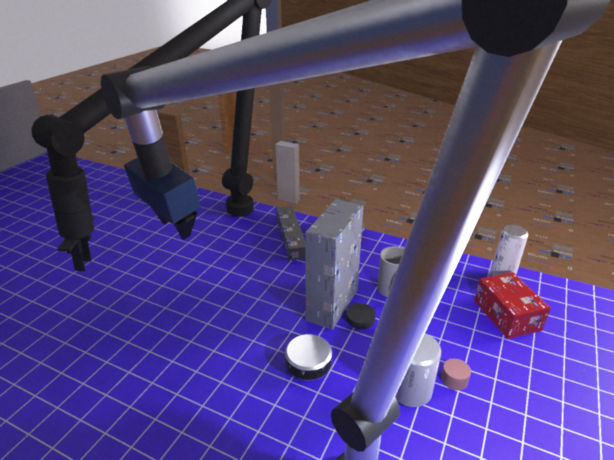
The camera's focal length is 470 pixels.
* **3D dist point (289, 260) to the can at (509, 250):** 492 millimeters
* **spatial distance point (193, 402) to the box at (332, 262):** 340 millimeters
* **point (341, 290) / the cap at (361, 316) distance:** 71 millimeters
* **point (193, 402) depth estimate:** 794 millimeters
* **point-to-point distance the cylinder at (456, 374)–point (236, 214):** 730 millimeters
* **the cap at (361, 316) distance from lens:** 944 millimeters
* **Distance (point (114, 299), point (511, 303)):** 822 millimeters
